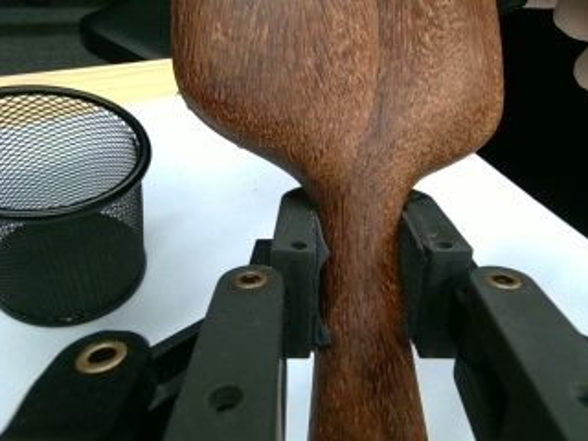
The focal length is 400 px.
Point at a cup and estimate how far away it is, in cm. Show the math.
Location: (45, 149)
Opposite edges: (44, 87), (44, 324)
Size in pixels = 324 − 87 = 237 px
Actual size ≈ 12.6 cm
Distance = focal length × actual size ÷ size in pixels = 400 × 12.6 ÷ 237 = 21.3 cm
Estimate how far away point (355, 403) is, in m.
0.07
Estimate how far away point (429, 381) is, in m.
0.27
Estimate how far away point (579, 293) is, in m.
0.38
